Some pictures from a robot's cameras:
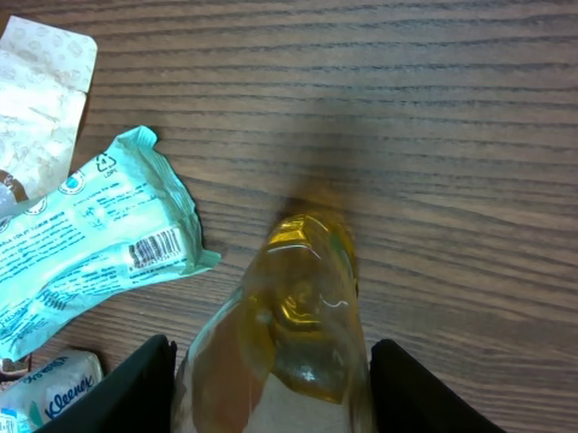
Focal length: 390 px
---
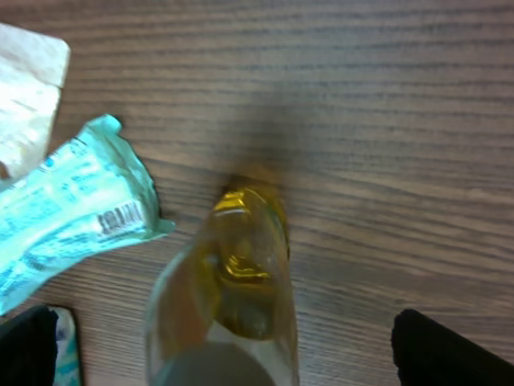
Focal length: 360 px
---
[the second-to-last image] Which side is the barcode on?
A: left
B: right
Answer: A
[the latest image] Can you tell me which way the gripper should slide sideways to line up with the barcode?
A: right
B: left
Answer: B
